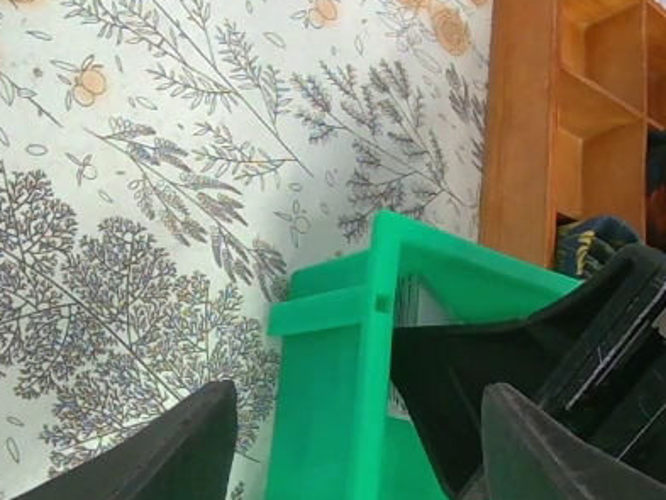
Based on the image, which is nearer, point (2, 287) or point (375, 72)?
point (2, 287)

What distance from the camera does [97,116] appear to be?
29.4 centimetres

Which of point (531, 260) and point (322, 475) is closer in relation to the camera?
point (322, 475)

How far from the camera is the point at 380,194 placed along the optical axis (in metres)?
0.37

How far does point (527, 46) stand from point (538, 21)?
0.01 meters

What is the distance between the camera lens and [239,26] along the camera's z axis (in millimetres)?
341

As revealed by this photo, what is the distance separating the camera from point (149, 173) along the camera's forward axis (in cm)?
30.2

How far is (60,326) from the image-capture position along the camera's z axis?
270 mm

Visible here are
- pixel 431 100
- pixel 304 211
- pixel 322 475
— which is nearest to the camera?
pixel 322 475

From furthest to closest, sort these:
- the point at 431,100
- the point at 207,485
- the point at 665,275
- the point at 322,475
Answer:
the point at 431,100 > the point at 322,475 > the point at 665,275 > the point at 207,485

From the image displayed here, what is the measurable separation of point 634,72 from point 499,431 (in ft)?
1.26

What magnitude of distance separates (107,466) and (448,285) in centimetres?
21.7

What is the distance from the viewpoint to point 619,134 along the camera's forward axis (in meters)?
0.45

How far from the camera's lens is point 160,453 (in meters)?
0.10

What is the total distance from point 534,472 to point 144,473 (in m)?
0.06

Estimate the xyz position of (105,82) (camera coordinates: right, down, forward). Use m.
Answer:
(-0.089, -0.066, 0.298)

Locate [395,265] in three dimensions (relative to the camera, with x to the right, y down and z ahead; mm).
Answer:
(23, 6, 265)

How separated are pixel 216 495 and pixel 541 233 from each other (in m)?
0.27

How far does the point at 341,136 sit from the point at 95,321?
0.15 metres

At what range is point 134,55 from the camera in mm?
308

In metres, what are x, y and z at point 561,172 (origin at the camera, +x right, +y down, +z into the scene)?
(0.145, -0.049, 0.458)

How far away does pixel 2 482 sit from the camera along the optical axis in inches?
9.79

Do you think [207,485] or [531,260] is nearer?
[207,485]
